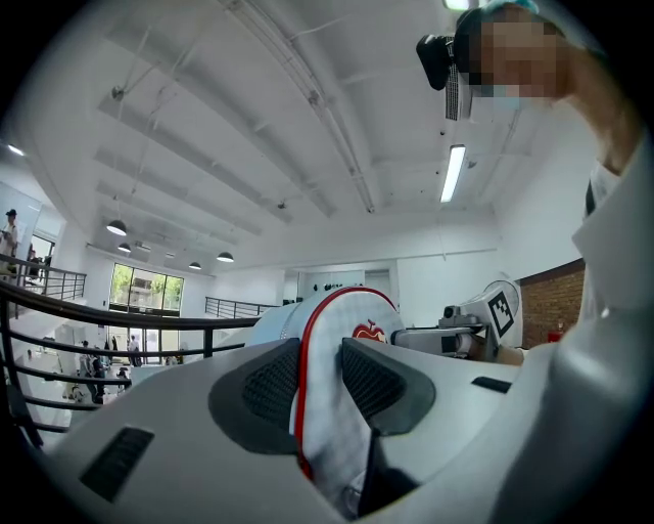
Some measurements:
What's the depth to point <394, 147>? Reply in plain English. Point <394, 147> appears at a camera distance of 7.0ft.
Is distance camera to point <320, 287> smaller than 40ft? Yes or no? Yes
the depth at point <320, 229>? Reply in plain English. The distance from the camera to point <320, 229> is 15.3ft.
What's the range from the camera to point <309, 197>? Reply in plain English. The range from the camera to point <309, 197> is 11.7ft.
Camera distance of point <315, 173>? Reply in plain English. Point <315, 173> appears at a camera distance of 10.0ft.
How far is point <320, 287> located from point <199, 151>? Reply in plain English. Taking depth into account, point <320, 287> and point <199, 151> are 19.3ft apart.
